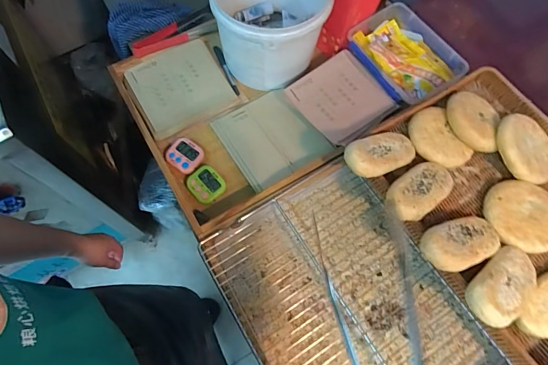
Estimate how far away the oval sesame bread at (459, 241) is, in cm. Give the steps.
Edges: (424, 259), (494, 229)
Physical size ≈ 10.7 cm
Size in pixels = √((494 - 424)² + (259 - 229)²) = 76 px
Focal length ≈ 360 px
Distance = focal length × physical size / size in pixels = 360 × 10.7 / 76 = 50.7 cm
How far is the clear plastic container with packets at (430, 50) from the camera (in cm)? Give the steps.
Edges: (373, 15), (441, 91)
Physical size ≈ 20.5 cm
Size in pixels = √((441 - 373)² + (91 - 15)²) = 102 px
Distance = focal length × physical size / size in pixels = 360 × 20.5 / 102 = 72.4 cm
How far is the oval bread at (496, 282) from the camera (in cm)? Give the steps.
Edges: (527, 254), (481, 322)
Physical size ≈ 11.1 cm
Size in pixels = √((527 - 481)² + (322 - 254)²) = 82 px
Distance = focal length × physical size / size in pixels = 360 × 11.1 / 82 = 48.7 cm
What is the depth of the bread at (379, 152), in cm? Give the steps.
Edges: (347, 165), (412, 143)
Physical size ≈ 10.7 cm
Size in pixels = √((412 - 347)² + (165 - 143)²) = 69 px
Distance = focal length × physical size / size in pixels = 360 × 10.7 / 69 = 55.8 cm
